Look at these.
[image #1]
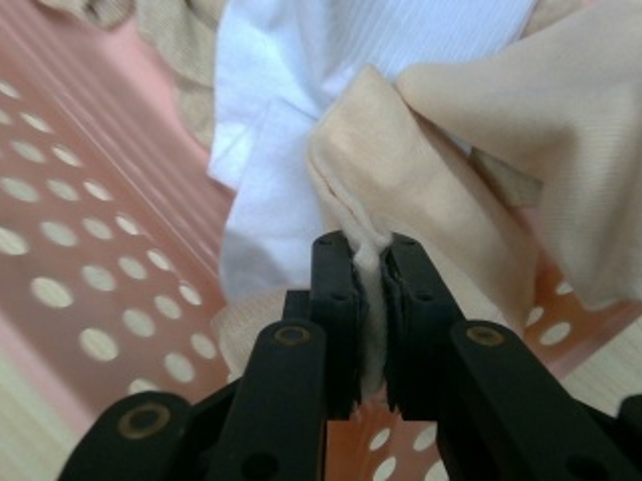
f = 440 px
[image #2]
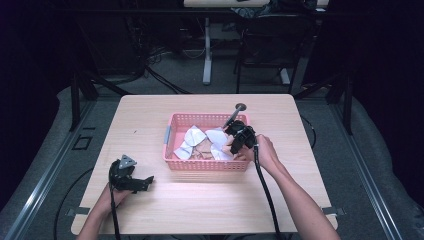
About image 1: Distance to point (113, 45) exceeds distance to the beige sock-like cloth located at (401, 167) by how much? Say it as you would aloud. Forty-one millimetres
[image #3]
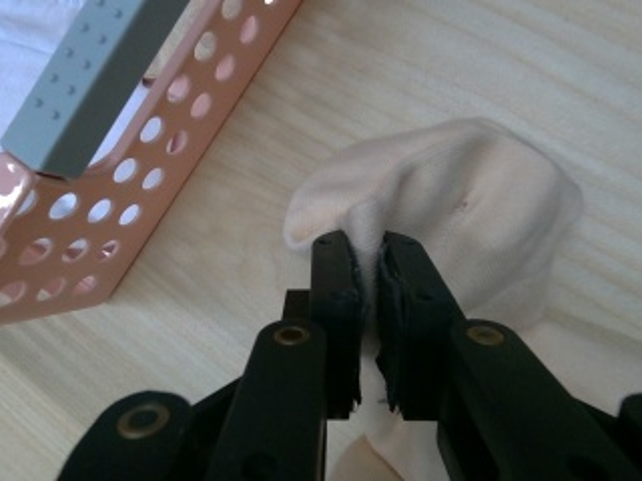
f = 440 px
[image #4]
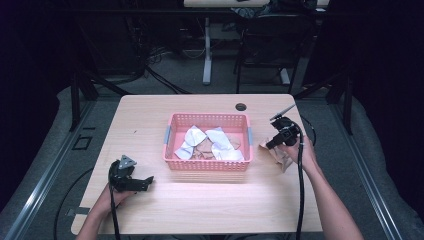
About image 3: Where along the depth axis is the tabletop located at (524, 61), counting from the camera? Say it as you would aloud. One hundred forty-nine millimetres
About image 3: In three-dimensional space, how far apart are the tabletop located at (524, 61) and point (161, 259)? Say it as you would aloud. One hundred fifty-two millimetres
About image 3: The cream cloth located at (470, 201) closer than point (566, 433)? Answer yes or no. No
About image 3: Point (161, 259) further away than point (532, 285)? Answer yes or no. Yes
